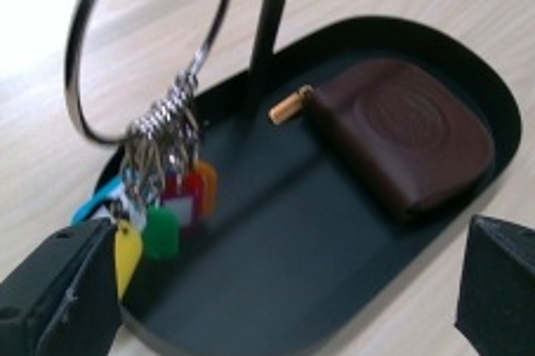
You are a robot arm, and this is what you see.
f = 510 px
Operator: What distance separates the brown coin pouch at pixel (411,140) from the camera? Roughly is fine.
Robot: ~306 mm
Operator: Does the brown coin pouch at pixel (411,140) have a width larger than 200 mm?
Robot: No
